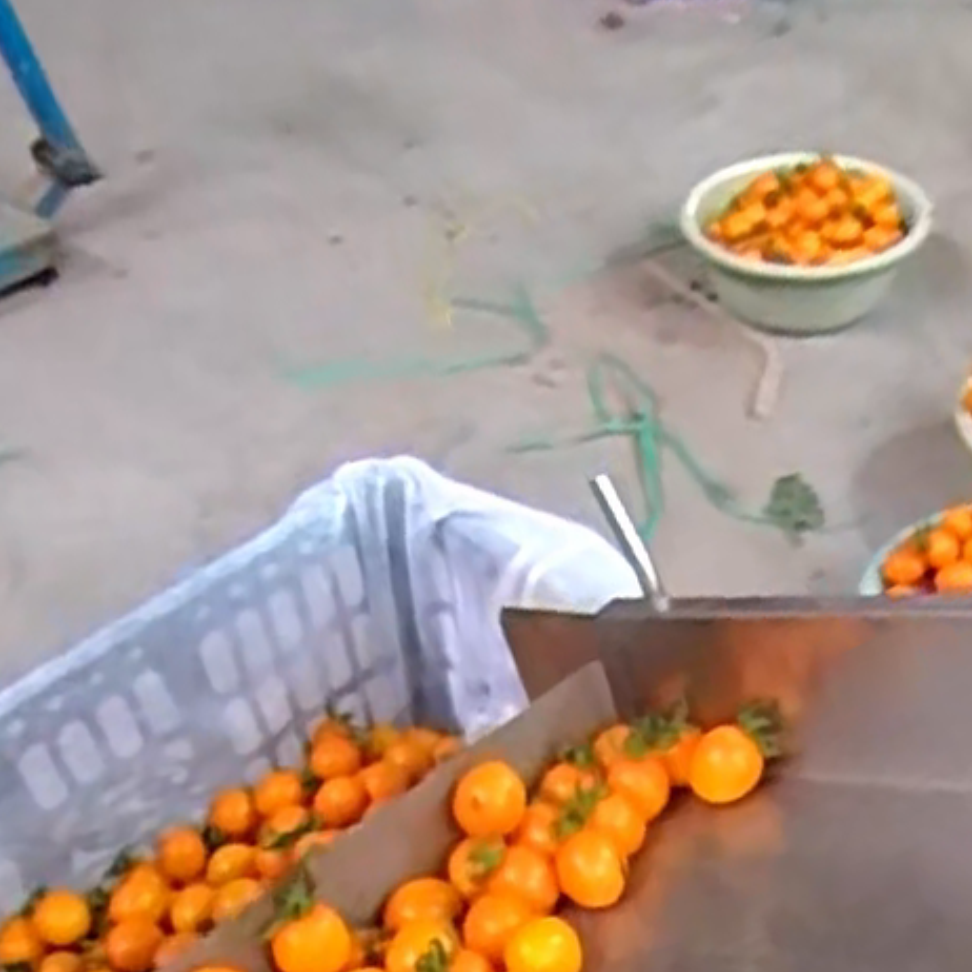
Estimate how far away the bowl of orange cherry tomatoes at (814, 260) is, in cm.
154.2
